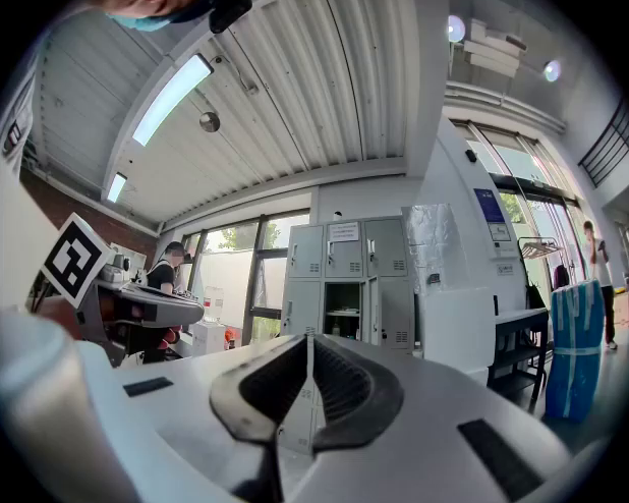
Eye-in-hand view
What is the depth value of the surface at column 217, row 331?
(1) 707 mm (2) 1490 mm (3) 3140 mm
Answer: 2
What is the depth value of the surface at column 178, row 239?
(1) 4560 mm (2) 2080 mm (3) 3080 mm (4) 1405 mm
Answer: 3
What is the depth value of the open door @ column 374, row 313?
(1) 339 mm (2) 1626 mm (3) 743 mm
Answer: 3
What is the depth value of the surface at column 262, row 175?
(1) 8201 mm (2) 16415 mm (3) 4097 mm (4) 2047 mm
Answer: 4
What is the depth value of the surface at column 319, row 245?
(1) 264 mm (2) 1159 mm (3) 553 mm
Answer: 2
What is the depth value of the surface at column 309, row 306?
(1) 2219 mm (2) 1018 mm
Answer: 2
